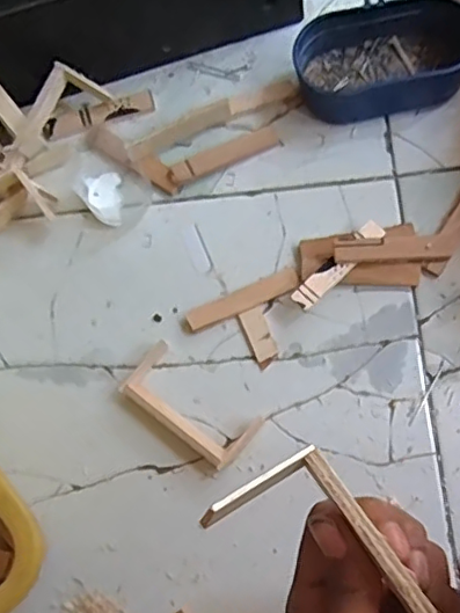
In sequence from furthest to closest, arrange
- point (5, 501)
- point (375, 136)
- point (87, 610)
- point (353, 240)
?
point (375, 136) > point (353, 240) > point (87, 610) > point (5, 501)

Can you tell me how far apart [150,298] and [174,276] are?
0.091 feet

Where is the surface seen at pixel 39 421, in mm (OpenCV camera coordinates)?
(-152, 94, 536)

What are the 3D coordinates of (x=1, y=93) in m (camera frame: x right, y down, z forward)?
(-0.191, -0.178, 0.598)

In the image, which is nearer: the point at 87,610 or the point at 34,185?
the point at 87,610

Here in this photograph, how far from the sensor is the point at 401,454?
1.611ft

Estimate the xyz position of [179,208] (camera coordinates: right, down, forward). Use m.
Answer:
(-0.042, -0.083, 0.583)

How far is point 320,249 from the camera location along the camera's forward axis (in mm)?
540

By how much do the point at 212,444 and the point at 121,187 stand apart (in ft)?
0.789

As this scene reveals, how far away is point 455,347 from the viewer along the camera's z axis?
0.513 metres

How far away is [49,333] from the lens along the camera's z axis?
1.843ft

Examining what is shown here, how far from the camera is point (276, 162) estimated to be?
23.22 inches

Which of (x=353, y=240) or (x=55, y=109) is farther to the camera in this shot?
(x=55, y=109)

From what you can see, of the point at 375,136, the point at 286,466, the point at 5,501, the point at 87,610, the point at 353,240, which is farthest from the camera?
the point at 375,136

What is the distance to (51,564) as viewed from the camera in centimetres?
49.3

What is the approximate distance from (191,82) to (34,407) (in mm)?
324

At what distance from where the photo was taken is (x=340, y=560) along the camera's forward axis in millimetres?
238

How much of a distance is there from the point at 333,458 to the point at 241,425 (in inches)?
3.04

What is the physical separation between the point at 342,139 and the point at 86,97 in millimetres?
235

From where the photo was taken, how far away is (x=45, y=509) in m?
0.508

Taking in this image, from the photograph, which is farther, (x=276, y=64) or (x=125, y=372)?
(x=276, y=64)

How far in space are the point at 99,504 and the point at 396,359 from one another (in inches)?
10.35

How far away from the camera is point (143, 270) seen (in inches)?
22.39
